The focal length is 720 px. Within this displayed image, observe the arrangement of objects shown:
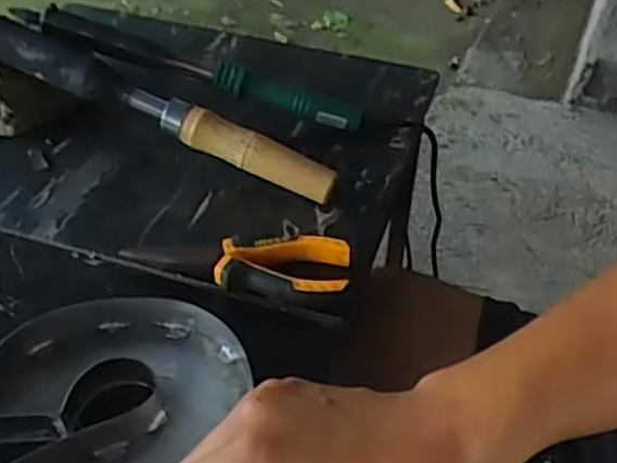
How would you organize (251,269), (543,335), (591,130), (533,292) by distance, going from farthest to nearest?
(591,130), (533,292), (251,269), (543,335)

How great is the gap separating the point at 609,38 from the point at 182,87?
147.0 cm

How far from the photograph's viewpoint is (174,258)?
0.485 meters

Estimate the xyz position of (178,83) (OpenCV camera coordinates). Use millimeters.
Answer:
(-106, -119, 585)

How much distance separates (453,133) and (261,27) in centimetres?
99.6

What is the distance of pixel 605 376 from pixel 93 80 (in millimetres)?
405

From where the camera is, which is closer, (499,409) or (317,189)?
(499,409)

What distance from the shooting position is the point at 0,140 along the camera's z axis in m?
0.588

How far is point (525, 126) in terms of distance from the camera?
1664 millimetres

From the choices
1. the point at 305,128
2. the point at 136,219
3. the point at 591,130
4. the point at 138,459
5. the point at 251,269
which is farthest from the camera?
the point at 591,130

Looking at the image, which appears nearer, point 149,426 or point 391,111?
point 149,426

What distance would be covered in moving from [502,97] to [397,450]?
166.7 cm

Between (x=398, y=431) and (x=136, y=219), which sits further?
(x=136, y=219)

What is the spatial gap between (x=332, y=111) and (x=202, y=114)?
11.8 cm

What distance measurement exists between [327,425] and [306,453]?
0.66 inches

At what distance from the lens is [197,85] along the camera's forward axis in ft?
1.918

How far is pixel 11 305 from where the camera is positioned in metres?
0.475

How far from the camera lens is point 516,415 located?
311 millimetres

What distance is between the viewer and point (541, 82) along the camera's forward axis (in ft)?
7.019

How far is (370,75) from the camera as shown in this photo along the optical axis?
67.4cm

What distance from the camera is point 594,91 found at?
1.693 meters

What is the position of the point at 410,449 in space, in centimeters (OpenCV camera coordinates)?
(4.2, 9.0, 29.9)

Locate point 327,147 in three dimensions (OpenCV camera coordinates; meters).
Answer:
(0.015, -0.069, 0.590)
